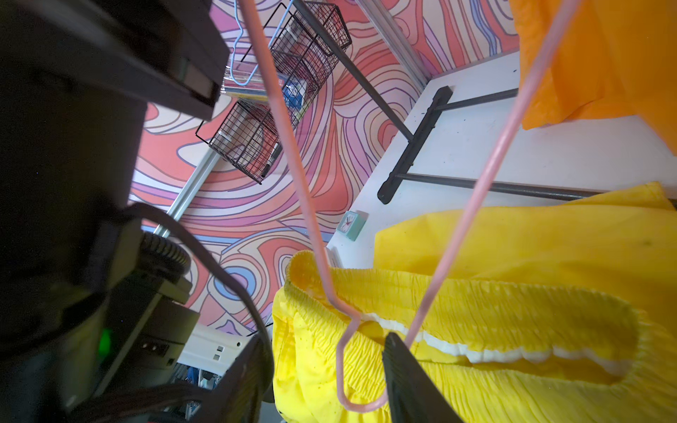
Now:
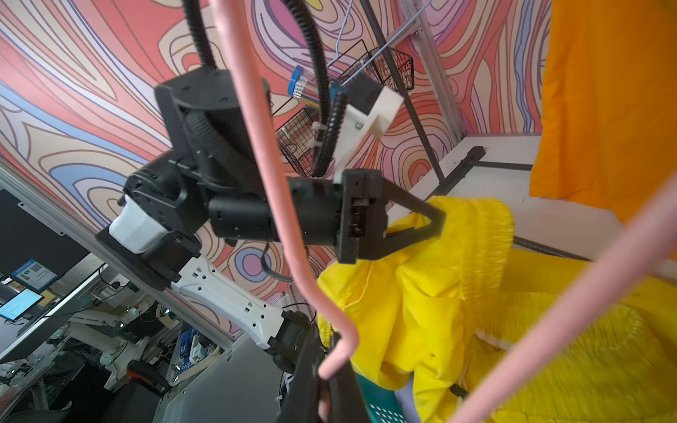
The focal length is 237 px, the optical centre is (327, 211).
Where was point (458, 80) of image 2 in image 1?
[406, 18]
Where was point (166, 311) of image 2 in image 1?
hidden
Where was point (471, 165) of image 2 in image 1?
[440, 111]
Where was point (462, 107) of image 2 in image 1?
[419, 47]
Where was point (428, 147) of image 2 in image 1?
[385, 106]
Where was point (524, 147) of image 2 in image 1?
[494, 72]
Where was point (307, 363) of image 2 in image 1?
on the gripper
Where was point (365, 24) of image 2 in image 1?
out of view
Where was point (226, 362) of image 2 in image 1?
hidden
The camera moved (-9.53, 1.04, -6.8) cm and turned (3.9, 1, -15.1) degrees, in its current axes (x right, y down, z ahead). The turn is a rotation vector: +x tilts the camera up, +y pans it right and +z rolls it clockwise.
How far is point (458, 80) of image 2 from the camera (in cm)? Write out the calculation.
Match in image 1: (406, 18)
Lens distortion: small, but non-square pixels can throw off triangulation
Estimated depth ≈ 74.0 cm
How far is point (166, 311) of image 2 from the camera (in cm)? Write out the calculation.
Match in image 1: hidden, so can't triangulate
Estimated depth ≈ 98.5 cm
